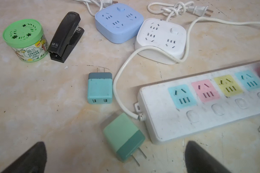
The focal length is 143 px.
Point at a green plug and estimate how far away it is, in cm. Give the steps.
Position in the image: (123, 136)
Opposite edges: (115, 152), (140, 130)
Apparent size = √((140 - 115)² + (152 - 130)²) = 33 px
Actual size ≈ 4.2 cm
Depth = focal length · actual size / apparent size = 143 · 4.2 / 33 = 18.2 cm
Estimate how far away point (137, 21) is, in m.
0.325
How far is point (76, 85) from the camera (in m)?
0.262
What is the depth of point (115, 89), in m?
0.249
